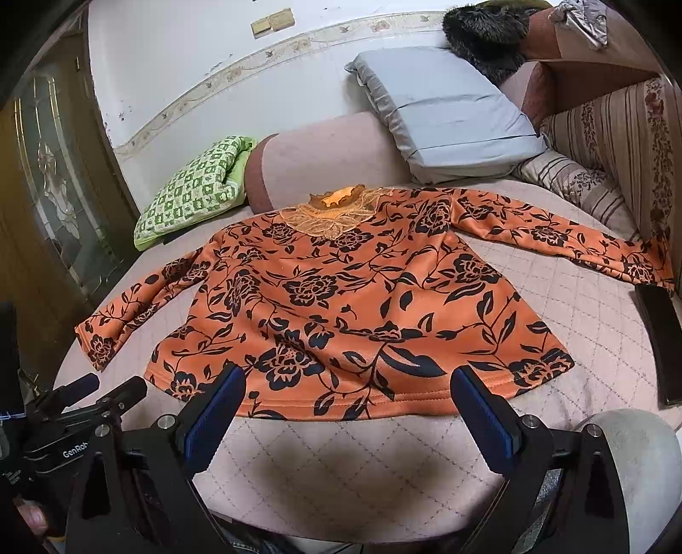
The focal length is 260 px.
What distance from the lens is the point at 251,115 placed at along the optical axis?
2.648 feet

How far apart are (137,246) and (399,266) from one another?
0.961 metres

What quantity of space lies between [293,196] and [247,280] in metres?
0.491

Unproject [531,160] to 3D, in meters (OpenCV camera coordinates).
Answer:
(0.446, -0.295, 0.446)

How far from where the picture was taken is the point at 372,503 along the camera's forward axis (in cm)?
12.7

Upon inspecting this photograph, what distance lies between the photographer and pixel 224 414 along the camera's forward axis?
83 millimetres

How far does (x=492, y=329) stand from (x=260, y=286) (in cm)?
26.0

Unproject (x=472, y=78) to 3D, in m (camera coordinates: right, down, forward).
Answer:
(0.350, -0.562, 0.476)

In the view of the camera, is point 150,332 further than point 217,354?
Yes

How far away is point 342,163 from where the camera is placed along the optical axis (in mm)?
658

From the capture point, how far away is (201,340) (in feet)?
0.877

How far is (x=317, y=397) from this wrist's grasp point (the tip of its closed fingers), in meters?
0.091

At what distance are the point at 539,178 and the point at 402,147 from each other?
329 mm

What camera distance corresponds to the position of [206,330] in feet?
0.927

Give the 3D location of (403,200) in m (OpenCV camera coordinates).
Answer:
(0.106, -0.149, 0.442)

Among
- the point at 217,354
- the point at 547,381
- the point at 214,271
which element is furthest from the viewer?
the point at 214,271

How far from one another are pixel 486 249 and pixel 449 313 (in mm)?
147

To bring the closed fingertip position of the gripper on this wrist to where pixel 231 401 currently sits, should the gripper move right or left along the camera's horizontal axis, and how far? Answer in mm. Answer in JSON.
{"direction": "left", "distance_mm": 47}

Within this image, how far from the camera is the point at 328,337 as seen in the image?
0.683ft

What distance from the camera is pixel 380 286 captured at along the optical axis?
30.2cm

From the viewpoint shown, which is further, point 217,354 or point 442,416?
point 217,354

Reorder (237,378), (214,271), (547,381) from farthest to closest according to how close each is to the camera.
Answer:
(214,271) → (547,381) → (237,378)

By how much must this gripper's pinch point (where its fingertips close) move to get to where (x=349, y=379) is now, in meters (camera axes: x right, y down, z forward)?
(0.003, 0.041, 0.069)

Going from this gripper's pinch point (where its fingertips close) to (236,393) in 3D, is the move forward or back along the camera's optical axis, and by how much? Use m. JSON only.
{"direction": "back", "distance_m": 0.032}

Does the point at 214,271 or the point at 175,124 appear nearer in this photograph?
the point at 214,271

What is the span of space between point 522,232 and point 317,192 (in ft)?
1.833

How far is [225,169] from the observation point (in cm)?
74.1
